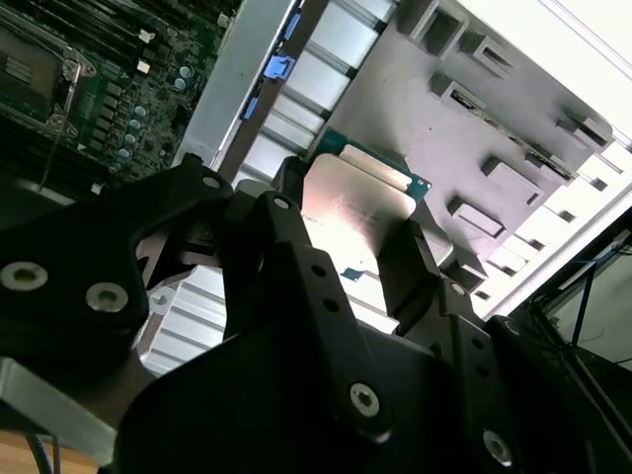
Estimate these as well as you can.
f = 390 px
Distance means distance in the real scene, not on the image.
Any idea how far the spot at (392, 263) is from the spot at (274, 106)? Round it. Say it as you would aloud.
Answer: nine inches
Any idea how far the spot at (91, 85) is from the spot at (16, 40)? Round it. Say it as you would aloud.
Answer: two inches
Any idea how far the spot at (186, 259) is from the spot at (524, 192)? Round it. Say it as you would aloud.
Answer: thirteen inches
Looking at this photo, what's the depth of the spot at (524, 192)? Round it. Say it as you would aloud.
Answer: fourteen inches
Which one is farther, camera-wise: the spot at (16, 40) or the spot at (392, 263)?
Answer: the spot at (16, 40)
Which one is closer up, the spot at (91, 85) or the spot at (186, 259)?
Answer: the spot at (186, 259)
